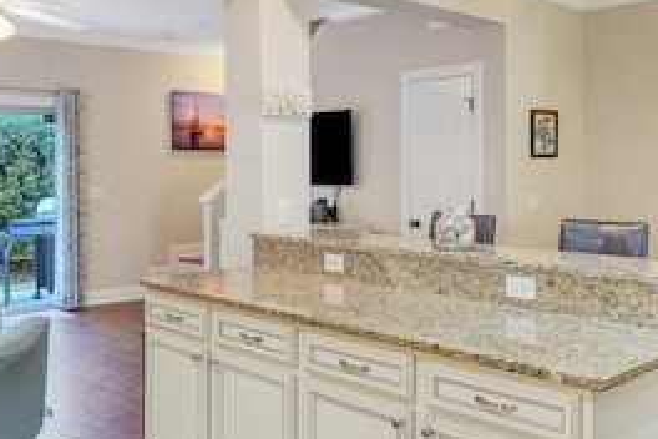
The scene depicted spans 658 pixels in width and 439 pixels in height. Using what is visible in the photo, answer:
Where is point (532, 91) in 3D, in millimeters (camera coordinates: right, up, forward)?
(1542, 971, 5636)

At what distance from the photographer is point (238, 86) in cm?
405

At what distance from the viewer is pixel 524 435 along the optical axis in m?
1.96

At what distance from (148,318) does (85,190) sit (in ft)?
16.2

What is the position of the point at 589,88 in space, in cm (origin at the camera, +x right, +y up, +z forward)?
(213, 107, 604)

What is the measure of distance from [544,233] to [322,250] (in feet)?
9.17

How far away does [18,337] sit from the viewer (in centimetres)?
371

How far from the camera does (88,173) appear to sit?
821cm

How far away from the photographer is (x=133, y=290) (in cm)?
869

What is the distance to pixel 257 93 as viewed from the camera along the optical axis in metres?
3.91

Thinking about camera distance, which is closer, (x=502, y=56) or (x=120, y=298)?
(x=502, y=56)

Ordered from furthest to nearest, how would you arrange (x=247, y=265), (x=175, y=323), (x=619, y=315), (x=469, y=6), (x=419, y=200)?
1. (x=419, y=200)
2. (x=469, y=6)
3. (x=247, y=265)
4. (x=175, y=323)
5. (x=619, y=315)

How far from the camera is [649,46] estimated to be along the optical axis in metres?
5.62

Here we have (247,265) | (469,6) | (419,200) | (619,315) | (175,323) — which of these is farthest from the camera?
(419,200)

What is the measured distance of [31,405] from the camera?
3786mm

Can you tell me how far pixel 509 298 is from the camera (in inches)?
107

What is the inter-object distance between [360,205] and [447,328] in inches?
175

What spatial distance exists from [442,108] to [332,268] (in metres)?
2.89

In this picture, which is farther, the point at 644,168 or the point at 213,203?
the point at 213,203

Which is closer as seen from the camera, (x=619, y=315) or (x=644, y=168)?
(x=619, y=315)

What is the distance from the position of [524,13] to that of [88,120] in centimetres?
478

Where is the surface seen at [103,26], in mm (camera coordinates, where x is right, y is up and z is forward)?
(-2153, 1888, 7626)

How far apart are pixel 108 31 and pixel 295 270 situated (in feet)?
16.8
